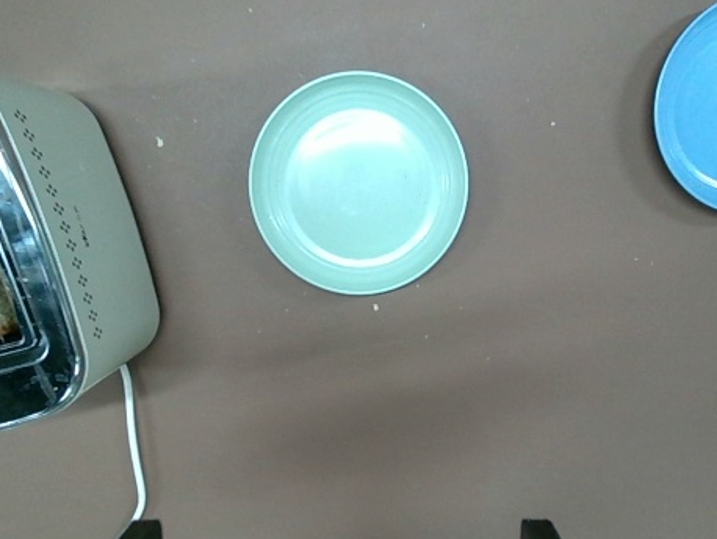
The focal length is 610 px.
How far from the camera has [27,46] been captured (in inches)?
22.22

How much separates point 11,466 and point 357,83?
0.52 meters

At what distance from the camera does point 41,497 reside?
627mm

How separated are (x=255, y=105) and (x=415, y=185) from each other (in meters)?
0.16

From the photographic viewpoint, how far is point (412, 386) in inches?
23.79

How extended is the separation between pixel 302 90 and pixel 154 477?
1.355ft

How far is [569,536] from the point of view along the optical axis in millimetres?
625

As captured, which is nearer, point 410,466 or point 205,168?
point 205,168

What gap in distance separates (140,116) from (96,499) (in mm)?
389

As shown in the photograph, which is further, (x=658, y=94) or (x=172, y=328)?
(x=172, y=328)

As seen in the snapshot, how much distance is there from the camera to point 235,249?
0.59 m

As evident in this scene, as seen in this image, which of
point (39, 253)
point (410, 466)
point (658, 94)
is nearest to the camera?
point (39, 253)

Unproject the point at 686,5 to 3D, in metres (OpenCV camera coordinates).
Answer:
(0.298, -0.239, 0.548)

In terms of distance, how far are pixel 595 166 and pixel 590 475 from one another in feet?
1.04

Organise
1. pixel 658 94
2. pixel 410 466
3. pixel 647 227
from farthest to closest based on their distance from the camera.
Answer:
pixel 410 466 → pixel 647 227 → pixel 658 94

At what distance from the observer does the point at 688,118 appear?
554mm

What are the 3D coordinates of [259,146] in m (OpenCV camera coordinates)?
(-0.088, -0.109, 0.550)

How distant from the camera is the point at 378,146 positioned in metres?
0.56

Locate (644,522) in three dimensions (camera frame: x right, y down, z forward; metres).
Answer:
(0.306, 0.271, 0.621)

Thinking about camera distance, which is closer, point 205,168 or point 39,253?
point 39,253

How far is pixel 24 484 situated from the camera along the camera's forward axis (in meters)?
0.62

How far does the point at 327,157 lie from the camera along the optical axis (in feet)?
1.86

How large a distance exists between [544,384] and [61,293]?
442 mm
